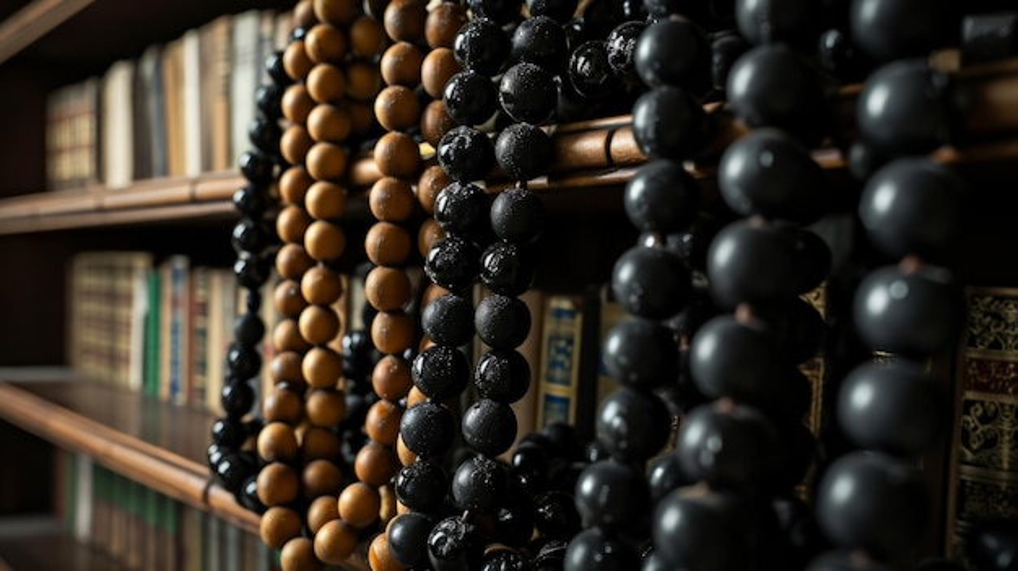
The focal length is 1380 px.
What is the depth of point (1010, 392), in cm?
34.5
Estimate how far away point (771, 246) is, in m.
0.272
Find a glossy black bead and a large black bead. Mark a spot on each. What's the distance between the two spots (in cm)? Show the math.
Glossy black bead: pixel (872, 505), depth ≈ 25.7 cm
Large black bead: pixel (909, 311), depth ≈ 25.8 cm
Gap in the image plane ≈ 3.7 cm
Depth gap = 25.8 - 25.7 = 0.1 cm
Straight-line distance = √(gap in the image plane² + depth gap²) = √(3.7² + 0.1²) = 3.7 cm
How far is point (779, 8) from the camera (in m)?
0.283
